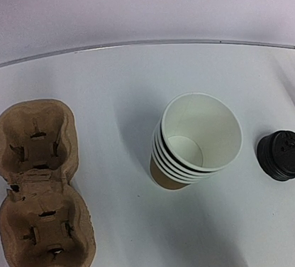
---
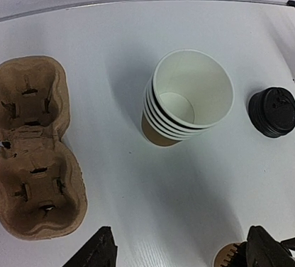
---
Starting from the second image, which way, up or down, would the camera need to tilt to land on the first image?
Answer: up
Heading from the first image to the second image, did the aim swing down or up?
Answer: down
